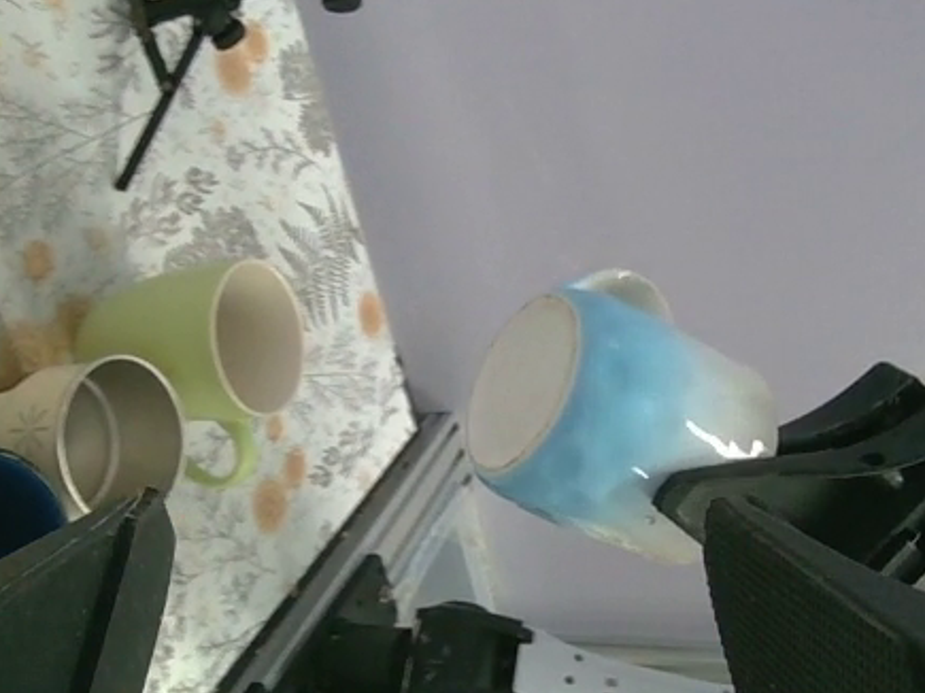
Query: In photo terms, if a rope tied to the pale green handled mug is pulled rightwards, does the pale green handled mug move toward the centre or away from the centre?
Result: toward the centre
Query: If the picture stays fixed, which way must the frame move to put the pale green handled mug in the centre, right or left?
Result: left
